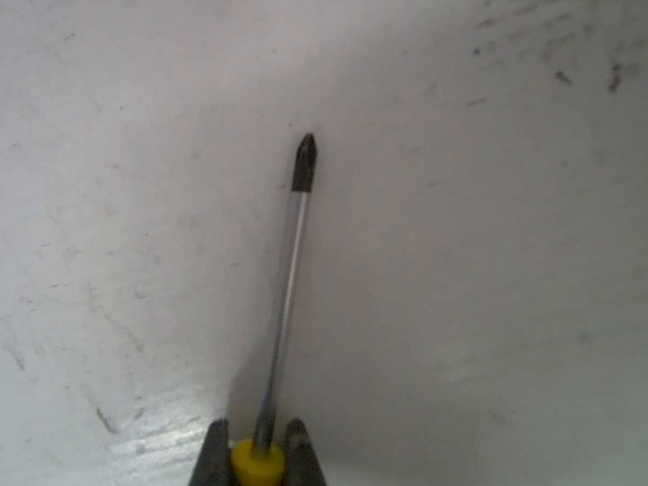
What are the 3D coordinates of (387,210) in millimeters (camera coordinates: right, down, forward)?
(14, -7, 91)

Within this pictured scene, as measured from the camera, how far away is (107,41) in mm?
81

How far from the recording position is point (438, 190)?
0.090 m

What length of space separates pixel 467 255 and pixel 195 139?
70 mm

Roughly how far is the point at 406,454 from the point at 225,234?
0.229 feet

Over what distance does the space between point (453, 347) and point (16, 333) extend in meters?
0.117

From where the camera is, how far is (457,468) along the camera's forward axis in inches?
3.97

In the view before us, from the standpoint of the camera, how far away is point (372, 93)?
0.284 ft

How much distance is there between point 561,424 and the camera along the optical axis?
0.099m

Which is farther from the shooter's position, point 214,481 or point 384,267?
point 384,267

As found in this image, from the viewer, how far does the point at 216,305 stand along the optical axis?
0.302 feet

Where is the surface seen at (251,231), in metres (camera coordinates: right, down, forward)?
(-0.019, -0.003, 0.090)

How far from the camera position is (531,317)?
0.095 m

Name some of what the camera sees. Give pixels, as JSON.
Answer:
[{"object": "thin shaft", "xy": [287, 276]}]

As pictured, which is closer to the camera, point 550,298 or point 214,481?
point 214,481

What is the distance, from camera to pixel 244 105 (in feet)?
0.280

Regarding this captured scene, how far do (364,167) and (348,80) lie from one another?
1.9 cm
